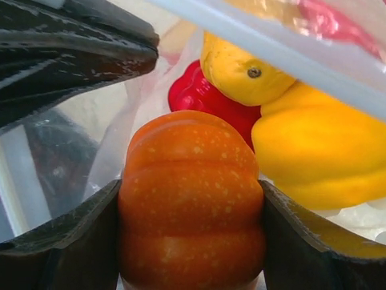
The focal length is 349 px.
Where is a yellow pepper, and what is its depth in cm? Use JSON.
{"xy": [328, 154], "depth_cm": 17.7}
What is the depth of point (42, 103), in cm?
10.8
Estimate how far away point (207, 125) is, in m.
0.129
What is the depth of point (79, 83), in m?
0.110
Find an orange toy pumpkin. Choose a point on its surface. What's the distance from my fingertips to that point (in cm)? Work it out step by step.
Where the fingertips would meet: pixel (192, 187), depth ~ 14.6 cm
Orange toy pumpkin: pixel (191, 202), depth ~ 10.5 cm
Forward = object depth - fingertip depth = 10.5 - 14.6 = -4.1 cm
Right of the fingertips ~ 0.1 cm
Down from the fingertips ~ -0.6 cm
Straight-line distance = sqrt(forward**2 + right**2 + down**2) = sqrt((-4.1)**2 + 0.1**2 + (-0.6)**2) = 4.1 cm
